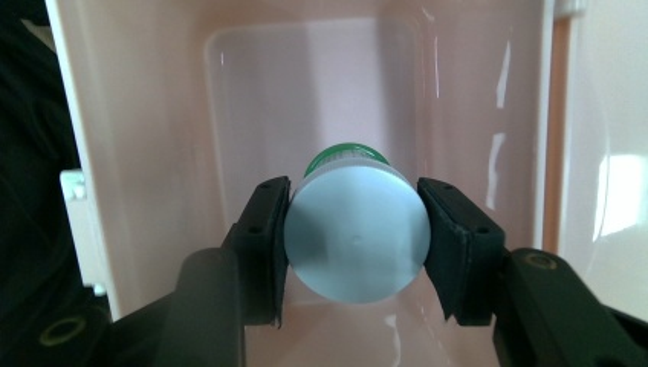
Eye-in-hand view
What depth would a depth sensor at the camera report for the box floor at (306,98)?
[1] 45 cm
[2] 23 cm
[3] 90 cm
[2] 23 cm
Estimate the camera's range to the round bottle at (356,230).
[1] 9 cm
[2] 5 cm
[1] 9 cm
Could you estimate how far pixel (502,303) is from the camera?
[1] 3 cm
[2] 7 cm
[2] 7 cm
Pixel (451,118) is less than 14 cm from camera, true?
[1] No
[2] Yes
[1] No
If I'm looking through this camera, how far away is pixel (502,335)?
[1] 13 cm
[2] 7 cm
[3] 4 cm
[2] 7 cm
what is distance of pixel (185,213) to the camera
[1] 19 cm
[2] 37 cm
[3] 75 cm
[1] 19 cm
How far from the round bottle at (356,230) is the box floor at (306,98)?
[1] 16 cm
[2] 10 cm
[1] 16 cm
